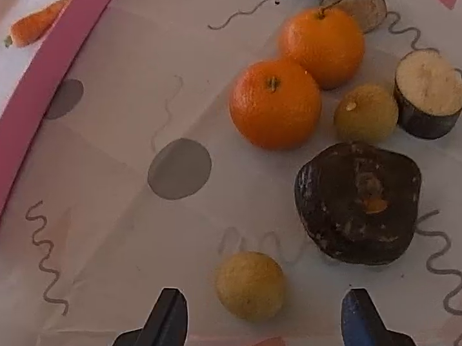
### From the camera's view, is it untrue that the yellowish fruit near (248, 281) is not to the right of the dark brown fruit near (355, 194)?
No

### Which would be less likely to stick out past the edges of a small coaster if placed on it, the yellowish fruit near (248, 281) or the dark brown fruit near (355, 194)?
The yellowish fruit

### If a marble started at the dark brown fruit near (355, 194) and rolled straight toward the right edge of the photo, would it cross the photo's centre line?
No

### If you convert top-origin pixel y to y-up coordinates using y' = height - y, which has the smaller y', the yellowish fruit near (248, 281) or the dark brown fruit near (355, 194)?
The yellowish fruit

